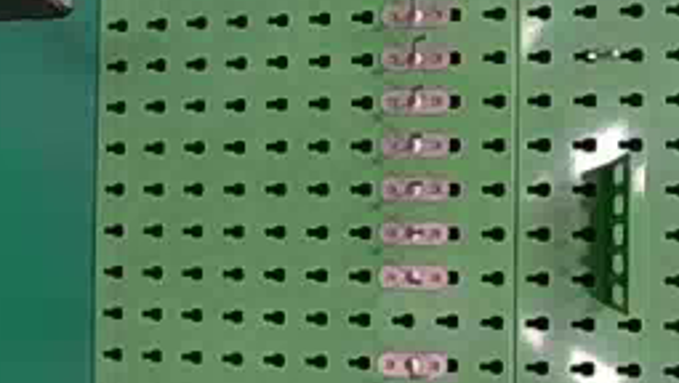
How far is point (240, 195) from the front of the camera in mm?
715

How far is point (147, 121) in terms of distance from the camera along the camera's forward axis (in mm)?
709

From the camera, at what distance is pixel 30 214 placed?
616mm

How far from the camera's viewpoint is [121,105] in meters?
0.725

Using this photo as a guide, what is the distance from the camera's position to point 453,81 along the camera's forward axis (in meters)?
0.664

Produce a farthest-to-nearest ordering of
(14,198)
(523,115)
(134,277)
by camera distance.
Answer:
(134,277)
(523,115)
(14,198)

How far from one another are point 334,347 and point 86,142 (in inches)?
15.10

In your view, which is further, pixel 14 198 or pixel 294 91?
pixel 294 91

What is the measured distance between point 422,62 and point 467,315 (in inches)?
11.54

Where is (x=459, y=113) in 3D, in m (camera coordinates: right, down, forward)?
(0.136, -0.088, 0.660)

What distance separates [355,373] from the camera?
0.649 m

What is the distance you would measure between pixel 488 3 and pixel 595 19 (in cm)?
11.9

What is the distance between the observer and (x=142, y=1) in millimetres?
723

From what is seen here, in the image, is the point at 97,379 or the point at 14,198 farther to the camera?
the point at 97,379

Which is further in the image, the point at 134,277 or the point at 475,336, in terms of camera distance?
the point at 134,277

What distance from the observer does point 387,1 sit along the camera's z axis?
2.238ft

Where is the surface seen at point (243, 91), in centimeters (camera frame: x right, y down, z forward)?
(-11.3, -11.7, 69.6)

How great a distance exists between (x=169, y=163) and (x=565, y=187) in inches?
18.20

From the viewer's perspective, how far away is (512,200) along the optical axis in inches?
25.34

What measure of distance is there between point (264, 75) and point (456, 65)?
0.226m

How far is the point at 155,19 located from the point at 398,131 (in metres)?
0.324

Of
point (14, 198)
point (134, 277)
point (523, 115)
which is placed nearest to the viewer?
point (14, 198)

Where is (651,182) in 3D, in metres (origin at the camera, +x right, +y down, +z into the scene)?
(0.344, -0.010, 0.626)
